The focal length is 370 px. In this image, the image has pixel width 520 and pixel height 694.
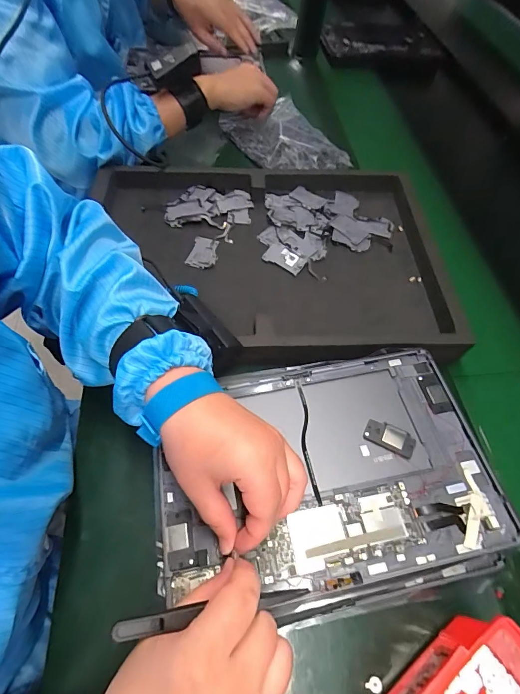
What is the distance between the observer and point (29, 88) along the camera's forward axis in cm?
44.6

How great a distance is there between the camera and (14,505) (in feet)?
0.708

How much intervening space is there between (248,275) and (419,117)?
81.3 cm

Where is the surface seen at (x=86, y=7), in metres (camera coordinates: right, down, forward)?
(-0.240, -0.470, 0.510)

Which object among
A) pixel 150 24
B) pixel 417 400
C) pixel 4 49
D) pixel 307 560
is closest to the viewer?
pixel 307 560

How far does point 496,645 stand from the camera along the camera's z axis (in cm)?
27.4

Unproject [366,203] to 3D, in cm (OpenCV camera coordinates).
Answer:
(15.1, -20.4, 52.4)

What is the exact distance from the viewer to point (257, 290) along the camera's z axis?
16.77 inches

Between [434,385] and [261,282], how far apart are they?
0.217 meters

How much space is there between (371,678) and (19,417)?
312 mm

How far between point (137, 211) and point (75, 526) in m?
0.374

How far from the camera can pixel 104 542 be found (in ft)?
1.014

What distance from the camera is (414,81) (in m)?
0.801

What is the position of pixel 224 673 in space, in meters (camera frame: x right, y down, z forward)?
(-0.017, 0.159, 0.180)

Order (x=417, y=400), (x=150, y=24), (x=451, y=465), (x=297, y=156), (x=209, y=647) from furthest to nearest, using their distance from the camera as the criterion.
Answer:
(x=150, y=24) > (x=297, y=156) > (x=417, y=400) > (x=451, y=465) > (x=209, y=647)

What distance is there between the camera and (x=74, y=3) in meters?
0.489

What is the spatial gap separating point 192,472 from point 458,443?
217 mm

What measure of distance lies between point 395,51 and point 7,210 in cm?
90.8

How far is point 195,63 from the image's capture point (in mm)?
502

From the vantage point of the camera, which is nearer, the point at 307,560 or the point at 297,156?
the point at 307,560

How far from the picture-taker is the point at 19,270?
9.92 inches

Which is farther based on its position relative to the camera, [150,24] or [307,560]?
[150,24]

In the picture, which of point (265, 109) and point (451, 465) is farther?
point (265, 109)
